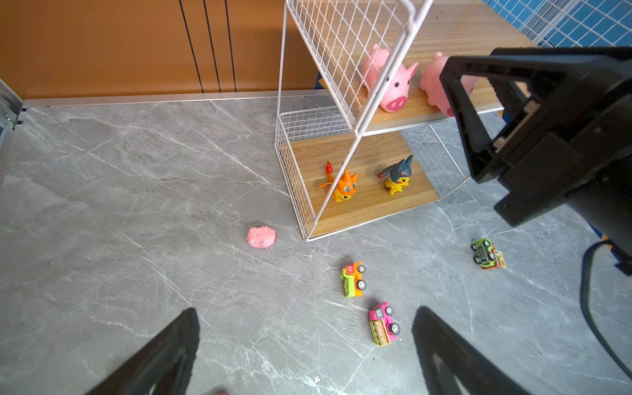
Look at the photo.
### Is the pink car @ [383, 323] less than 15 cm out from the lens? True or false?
false

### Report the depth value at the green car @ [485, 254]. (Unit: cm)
40.4

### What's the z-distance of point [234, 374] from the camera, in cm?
28.2

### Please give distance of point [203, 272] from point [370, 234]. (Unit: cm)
28.2

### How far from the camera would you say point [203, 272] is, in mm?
327

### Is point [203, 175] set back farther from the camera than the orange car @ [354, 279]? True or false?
true

